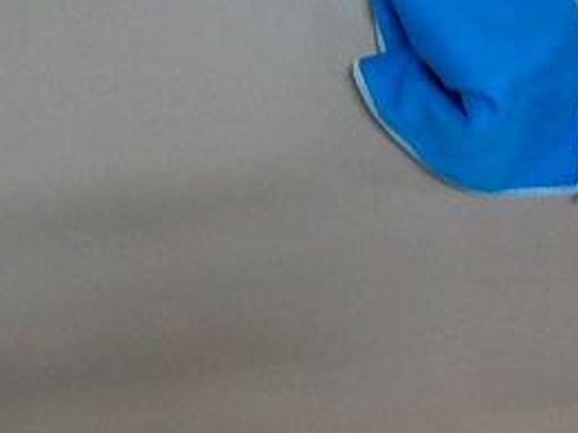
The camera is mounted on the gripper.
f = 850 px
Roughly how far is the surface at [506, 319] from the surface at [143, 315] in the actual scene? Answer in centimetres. Around 26.2 centimetres.
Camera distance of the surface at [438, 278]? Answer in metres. The camera is 0.604 metres from the surface at [438, 278].
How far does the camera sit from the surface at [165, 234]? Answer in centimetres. The camera is 60.2 centimetres from the surface at [165, 234].
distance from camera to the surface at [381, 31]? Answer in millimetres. Approximately 566 millimetres.
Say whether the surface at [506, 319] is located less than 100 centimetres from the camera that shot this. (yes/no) yes
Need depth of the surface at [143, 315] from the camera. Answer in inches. The depth is 24.2 inches.
